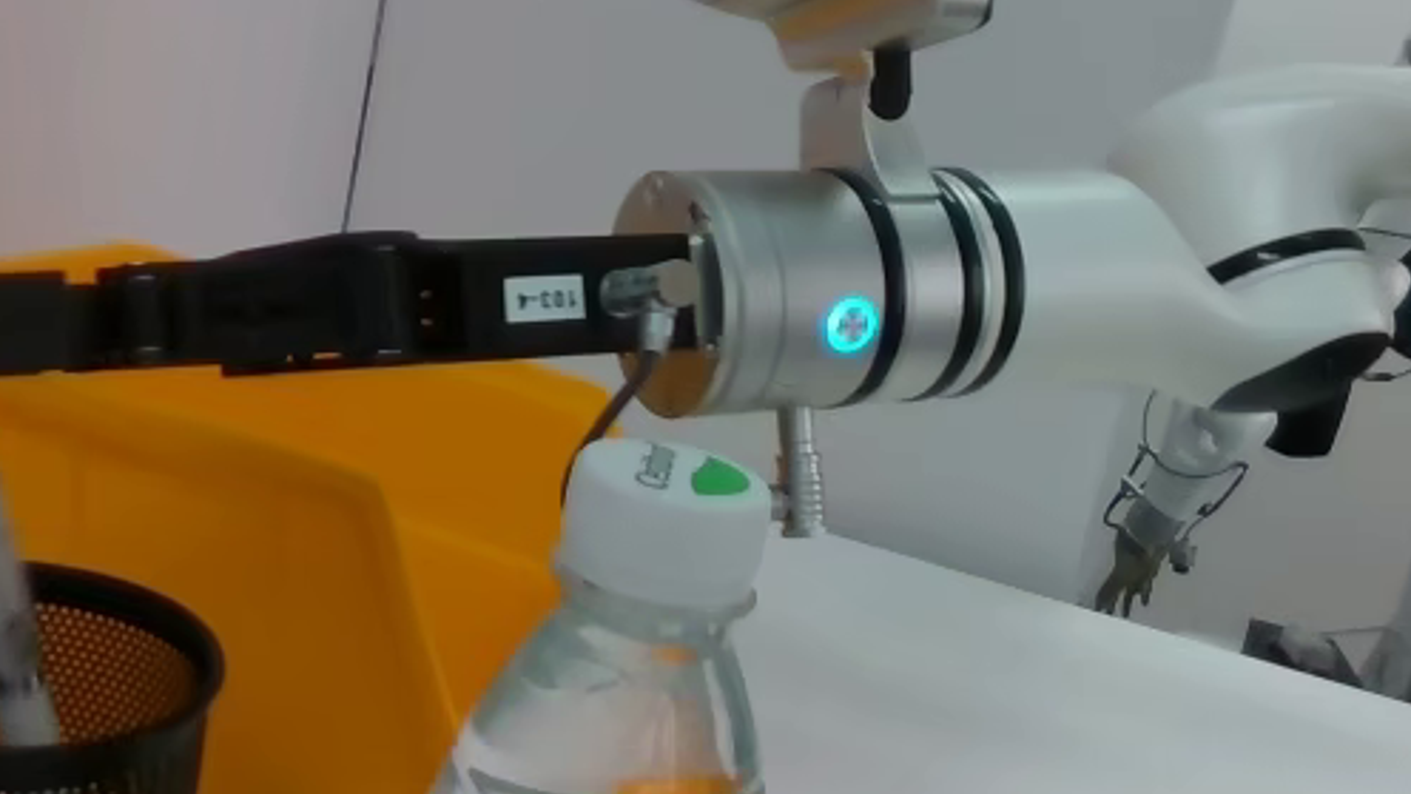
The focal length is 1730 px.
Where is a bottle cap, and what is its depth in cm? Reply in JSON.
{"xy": [669, 522], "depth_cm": 25.4}
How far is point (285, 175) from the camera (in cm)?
83.2
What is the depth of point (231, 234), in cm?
79.6
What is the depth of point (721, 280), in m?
0.39
